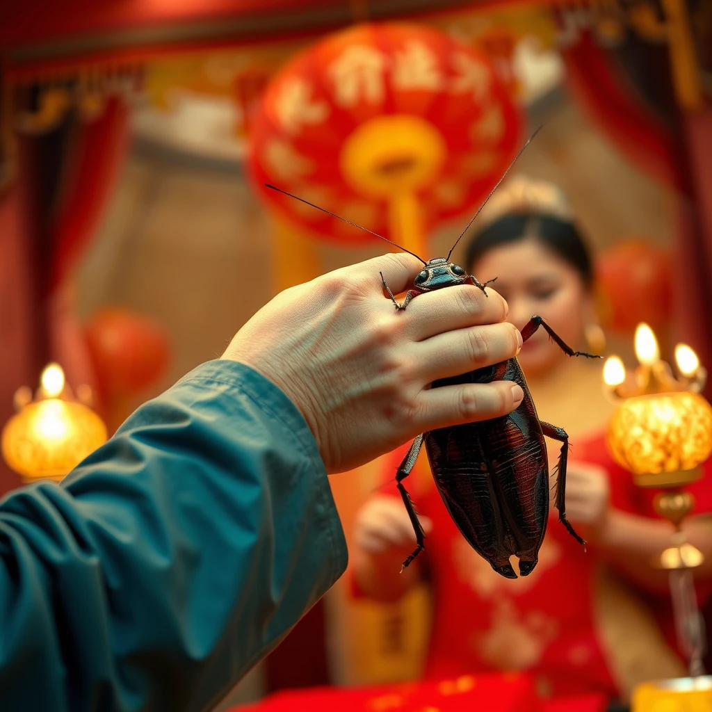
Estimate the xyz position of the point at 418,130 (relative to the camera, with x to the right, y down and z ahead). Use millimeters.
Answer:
(146, -528, 1816)

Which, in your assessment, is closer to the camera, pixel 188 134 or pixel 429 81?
pixel 429 81

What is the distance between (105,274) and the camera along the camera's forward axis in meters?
4.71

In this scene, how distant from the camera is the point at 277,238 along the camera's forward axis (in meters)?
3.43

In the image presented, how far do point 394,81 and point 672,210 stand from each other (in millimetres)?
1476

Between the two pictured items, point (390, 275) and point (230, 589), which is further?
point (390, 275)

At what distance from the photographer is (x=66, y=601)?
42cm

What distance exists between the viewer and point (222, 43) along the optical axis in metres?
2.90

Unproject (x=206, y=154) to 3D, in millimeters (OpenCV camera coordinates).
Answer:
(-900, -1219, 4680)

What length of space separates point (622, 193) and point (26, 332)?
132 inches

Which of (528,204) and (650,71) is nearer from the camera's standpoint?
(528,204)

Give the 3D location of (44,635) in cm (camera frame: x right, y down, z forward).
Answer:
(-16, 15, 41)

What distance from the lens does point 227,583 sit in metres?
0.45

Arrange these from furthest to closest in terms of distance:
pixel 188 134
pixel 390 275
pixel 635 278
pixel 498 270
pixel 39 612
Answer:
pixel 188 134 → pixel 635 278 → pixel 498 270 → pixel 390 275 → pixel 39 612

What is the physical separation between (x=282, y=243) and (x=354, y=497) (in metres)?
1.31

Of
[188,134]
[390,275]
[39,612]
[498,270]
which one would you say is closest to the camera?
[39,612]

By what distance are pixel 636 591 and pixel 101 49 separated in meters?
2.65

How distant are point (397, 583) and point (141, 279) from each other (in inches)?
150

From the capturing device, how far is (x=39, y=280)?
304cm

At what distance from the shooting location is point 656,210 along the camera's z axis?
4.37 m

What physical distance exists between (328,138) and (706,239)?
1.37 metres

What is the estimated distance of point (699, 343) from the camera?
2.47 meters

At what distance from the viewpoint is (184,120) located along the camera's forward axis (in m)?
4.55
